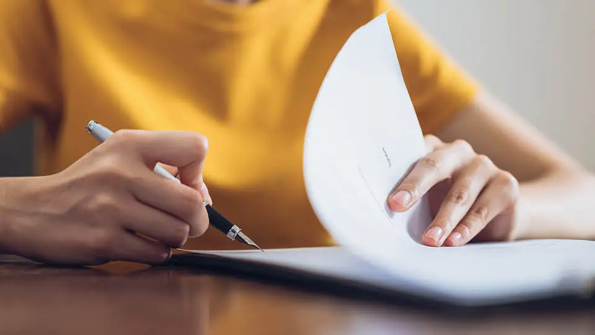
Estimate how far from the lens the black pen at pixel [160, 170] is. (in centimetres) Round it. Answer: Estimated at 43 centimetres.
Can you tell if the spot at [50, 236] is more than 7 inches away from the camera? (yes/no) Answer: Yes.
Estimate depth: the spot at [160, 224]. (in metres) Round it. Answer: 0.42 metres from the camera.
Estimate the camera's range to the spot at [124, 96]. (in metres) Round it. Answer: Maybe 0.64 metres.
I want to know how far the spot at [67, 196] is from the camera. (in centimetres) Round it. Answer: About 43 centimetres.
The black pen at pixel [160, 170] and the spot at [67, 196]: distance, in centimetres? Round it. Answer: Roughly 6 centimetres.
